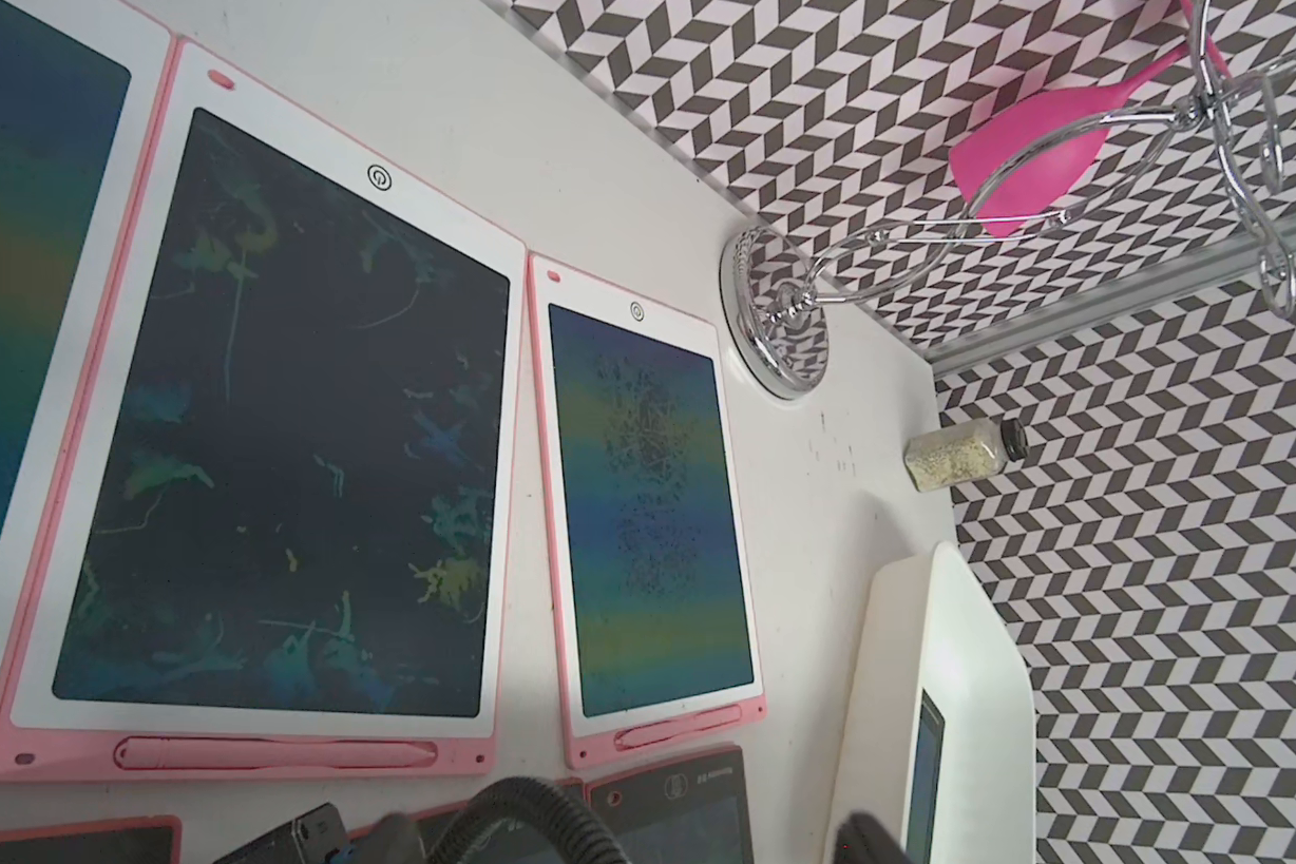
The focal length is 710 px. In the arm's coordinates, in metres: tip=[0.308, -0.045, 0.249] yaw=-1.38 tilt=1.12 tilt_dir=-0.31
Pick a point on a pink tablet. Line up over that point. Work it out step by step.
Pink tablet: at (266, 593)
Where the gripper would land: (119, 830)
Error right in the image ~ 0.032 m
Error up in the image ~ 0.082 m
Image right, in the arm's axes = (cos(yaw), sin(yaw)) = (cos(-1.38), sin(-1.38)) = (0.190, -0.982)
Image up, in the arm's axes = (-sin(yaw), cos(yaw)) = (0.982, 0.190)
Move = error right * image right + error up * image up = 0.032 * (0.190, -0.982) + 0.082 * (0.982, 0.190) = (0.087, -0.016) m
Target = tip + move = (0.308, -0.045) + (0.087, -0.016) = (0.395, -0.061) m
Distance to move = sqrt(0.087**2 + (-0.016)**2) = 0.088 m
Lined up before moving (within 0.02 m)? 0.088 >= 0.02, so no
